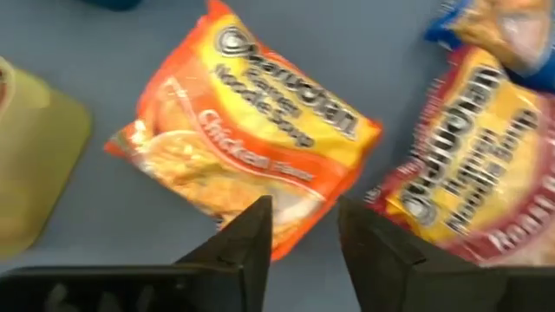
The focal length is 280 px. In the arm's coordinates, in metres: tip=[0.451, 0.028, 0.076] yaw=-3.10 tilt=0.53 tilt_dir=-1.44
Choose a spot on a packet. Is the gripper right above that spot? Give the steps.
Packet: at (241, 134)
Where the gripper would land: (303, 207)
Offset right in the image: about -0.032 m
Offset up in the image: about 0.038 m
Image right, in the arm's axes = (cos(yaw), sin(yaw)) = (cos(-3.10), sin(-3.10)) = (-0.999, -0.042)
Image up, in the arm's axes = (-sin(yaw), cos(yaw)) = (0.042, -0.999)
Move = offset right * image right + offset up * image up = -0.032 * (-0.999, -0.042) + 0.038 * (0.042, -0.999) = (0.034, -0.037) m
New position = tip + move = (0.451, 0.028) + (0.034, -0.037) = (0.485, -0.009) m
Length of the move = sqrt(0.034^2 + (-0.037)^2) = 0.050 m
Lined up (within 0.02 m)? 0.050 >= 0.02, so no
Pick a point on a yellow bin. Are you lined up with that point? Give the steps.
Yellow bin: at (45, 120)
Where the gripper would land: (303, 207)
Offset right in the image: about -0.144 m
Offset up in the image: about 0.048 m
Image right, in the arm's axes = (cos(yaw), sin(yaw)) = (cos(-3.10), sin(-3.10)) = (-0.999, -0.042)
Image up, in the arm's axes = (-sin(yaw), cos(yaw)) = (0.042, -0.999)
Move = offset right * image right + offset up * image up = -0.144 * (-0.999, -0.042) + 0.048 * (0.042, -0.999) = (0.146, -0.042) m
New position = tip + move = (0.451, 0.028) + (0.146, -0.042) = (0.597, -0.014) m
Length of the move = sqrt(0.146^2 + (-0.042)^2) = 0.152 m
Lined up (within 0.02 m)? 0.152 >= 0.02, so no
